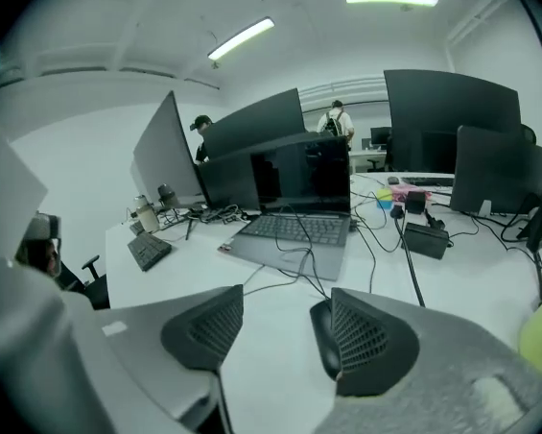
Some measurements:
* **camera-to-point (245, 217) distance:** 0.527 metres
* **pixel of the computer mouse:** (322, 340)
